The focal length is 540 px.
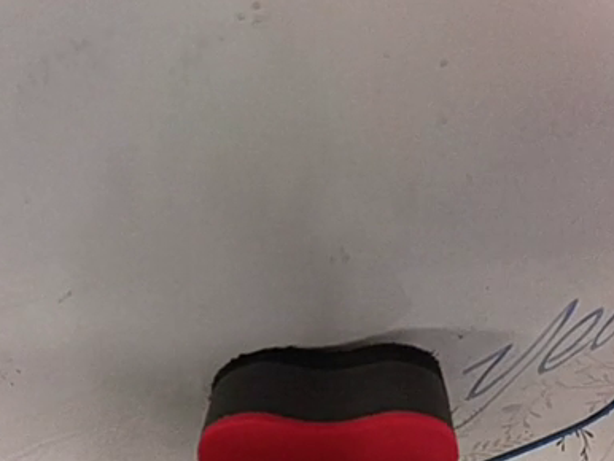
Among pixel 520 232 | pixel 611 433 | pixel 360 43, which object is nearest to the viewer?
pixel 360 43

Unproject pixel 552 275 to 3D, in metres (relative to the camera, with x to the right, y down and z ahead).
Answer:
(0.043, 0.008, 0.089)

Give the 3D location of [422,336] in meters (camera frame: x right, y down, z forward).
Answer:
(0.020, 0.018, 0.091)

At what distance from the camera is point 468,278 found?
3.24 inches

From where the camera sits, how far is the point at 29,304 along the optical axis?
6.4 cm

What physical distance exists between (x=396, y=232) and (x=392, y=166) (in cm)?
1.1

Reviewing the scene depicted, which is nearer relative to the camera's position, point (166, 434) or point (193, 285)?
point (193, 285)

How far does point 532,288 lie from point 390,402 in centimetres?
3.6

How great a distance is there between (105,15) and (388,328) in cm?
6.4

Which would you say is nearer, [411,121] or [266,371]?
[411,121]

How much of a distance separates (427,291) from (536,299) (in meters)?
0.03

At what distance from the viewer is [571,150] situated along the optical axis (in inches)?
2.69

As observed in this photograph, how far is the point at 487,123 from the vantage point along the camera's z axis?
0.06m

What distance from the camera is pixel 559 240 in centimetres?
8.2

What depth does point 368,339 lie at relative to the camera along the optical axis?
0.09 metres

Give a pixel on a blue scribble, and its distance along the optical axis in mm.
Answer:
(575, 337), 111 mm

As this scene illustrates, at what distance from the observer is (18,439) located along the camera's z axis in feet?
0.29

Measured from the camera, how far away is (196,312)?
0.238ft
